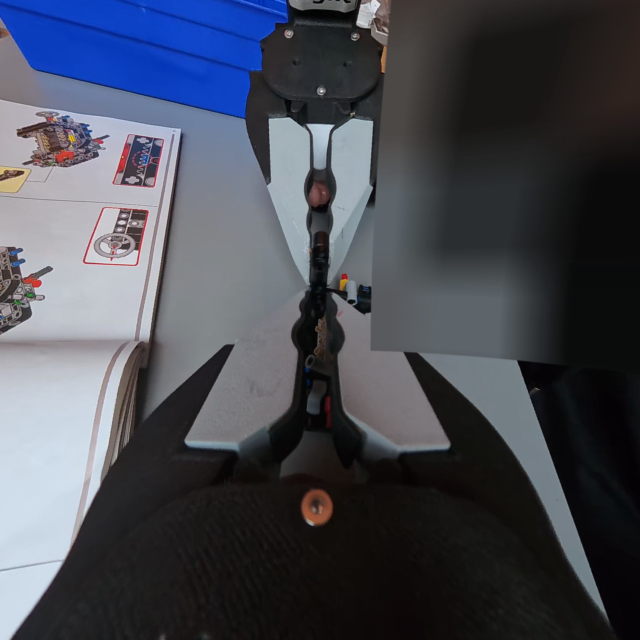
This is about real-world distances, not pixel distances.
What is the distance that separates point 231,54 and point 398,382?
1.236 ft

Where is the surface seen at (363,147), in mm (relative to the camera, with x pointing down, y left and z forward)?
(-104, -26, 162)

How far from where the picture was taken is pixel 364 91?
0.161 meters

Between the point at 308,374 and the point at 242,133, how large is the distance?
31.6 cm

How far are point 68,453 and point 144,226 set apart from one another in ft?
0.535

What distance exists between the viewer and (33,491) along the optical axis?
0.106m

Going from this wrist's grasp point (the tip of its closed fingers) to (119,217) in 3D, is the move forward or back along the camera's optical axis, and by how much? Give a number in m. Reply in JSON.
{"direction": "forward", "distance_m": 0.054}

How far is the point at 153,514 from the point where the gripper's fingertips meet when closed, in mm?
118

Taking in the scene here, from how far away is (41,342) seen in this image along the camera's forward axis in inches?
5.87

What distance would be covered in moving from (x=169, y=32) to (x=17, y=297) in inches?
11.59

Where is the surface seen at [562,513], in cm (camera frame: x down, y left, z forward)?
(12.1, -15.2, 16.8)

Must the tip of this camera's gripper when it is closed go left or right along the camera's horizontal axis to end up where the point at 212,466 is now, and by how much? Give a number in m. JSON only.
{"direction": "left", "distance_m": 0.024}

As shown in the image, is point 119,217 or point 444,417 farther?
point 119,217

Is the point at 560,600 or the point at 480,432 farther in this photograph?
the point at 480,432

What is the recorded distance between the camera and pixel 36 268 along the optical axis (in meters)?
0.170

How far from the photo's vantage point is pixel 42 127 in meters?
0.241

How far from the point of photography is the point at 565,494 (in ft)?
0.742

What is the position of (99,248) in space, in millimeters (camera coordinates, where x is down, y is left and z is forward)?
(-50, 155, 188)

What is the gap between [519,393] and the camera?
0.688 feet

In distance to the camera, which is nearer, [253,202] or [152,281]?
[152,281]

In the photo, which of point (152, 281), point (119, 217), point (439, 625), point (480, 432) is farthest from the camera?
point (119, 217)

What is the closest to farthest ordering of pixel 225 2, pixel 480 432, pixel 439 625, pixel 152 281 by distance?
pixel 439 625 < pixel 480 432 < pixel 152 281 < pixel 225 2

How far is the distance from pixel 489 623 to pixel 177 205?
0.928 ft

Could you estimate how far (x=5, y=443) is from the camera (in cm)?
10.8

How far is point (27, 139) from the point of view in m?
0.229

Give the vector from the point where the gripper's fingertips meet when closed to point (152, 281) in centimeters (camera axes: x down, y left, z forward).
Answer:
(-1.1, 11.5, 3.2)

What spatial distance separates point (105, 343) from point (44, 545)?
85 mm
